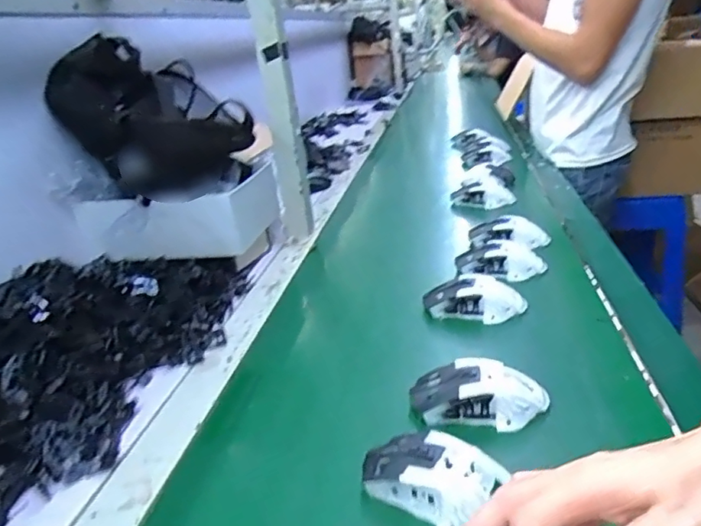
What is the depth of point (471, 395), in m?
0.438
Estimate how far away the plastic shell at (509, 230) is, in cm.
80.0
